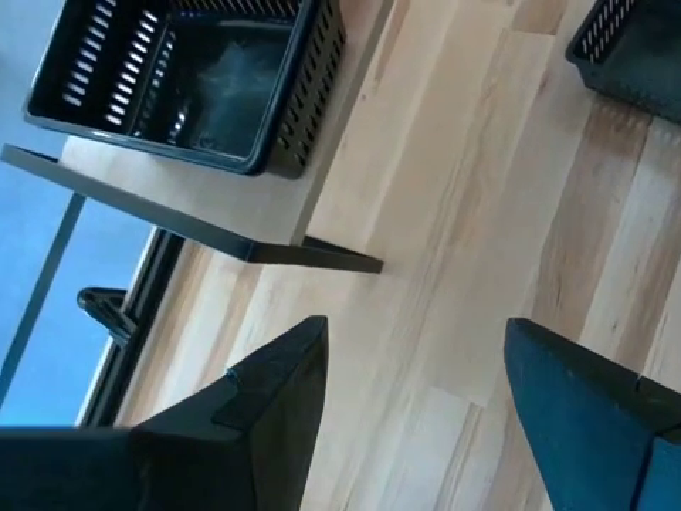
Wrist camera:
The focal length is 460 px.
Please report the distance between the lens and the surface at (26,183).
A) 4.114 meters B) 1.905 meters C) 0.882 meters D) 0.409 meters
B
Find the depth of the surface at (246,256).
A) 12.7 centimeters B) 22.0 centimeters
B
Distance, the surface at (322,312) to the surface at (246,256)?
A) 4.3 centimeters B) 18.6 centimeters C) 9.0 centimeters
B
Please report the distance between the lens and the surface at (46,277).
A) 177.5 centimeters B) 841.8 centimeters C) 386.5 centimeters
A
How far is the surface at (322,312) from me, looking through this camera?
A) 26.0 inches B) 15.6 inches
B
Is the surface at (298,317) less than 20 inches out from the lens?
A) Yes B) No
A
